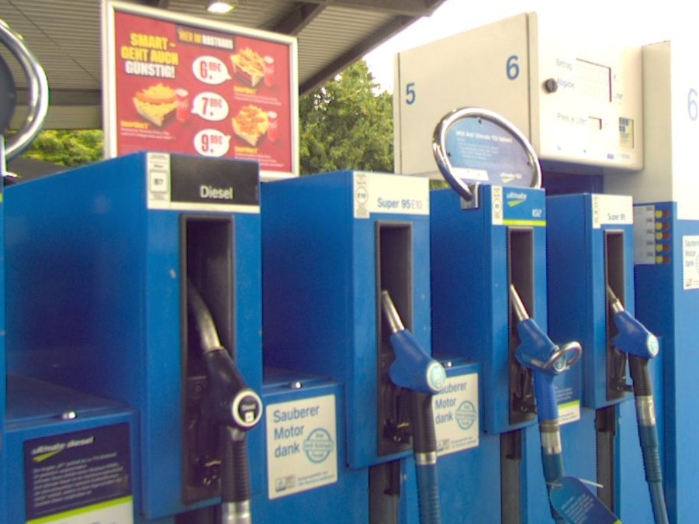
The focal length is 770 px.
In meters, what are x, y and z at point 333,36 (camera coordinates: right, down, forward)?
(-0.03, -0.43, 1.52)

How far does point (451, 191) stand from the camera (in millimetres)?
1696

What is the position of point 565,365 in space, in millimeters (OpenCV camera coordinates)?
(3242, 1489, 11472)

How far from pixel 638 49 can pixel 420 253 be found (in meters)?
0.85

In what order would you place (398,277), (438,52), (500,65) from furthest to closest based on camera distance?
1. (438,52)
2. (500,65)
3. (398,277)

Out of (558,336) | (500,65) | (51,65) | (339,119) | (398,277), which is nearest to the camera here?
(51,65)

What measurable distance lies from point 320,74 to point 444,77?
0.64m

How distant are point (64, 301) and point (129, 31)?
3.69ft

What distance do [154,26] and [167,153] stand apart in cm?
32

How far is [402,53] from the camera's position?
2.28 meters

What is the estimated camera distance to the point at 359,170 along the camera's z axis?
5.14 ft

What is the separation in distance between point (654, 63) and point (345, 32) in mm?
1094

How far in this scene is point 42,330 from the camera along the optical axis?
2317 mm

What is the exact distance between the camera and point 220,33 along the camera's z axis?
1390 millimetres

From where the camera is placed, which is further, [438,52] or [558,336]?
[558,336]

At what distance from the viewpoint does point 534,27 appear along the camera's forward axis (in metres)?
1.84

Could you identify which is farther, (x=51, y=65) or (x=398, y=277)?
(x=398, y=277)

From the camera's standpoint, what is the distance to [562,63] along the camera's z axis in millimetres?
1753

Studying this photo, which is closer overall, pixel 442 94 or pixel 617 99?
pixel 617 99

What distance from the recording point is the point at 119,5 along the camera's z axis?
1.45 meters

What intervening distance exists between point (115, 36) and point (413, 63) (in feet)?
3.18

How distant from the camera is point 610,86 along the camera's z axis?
1818 millimetres

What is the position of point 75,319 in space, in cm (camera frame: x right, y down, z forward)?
(-85, 17, 241)
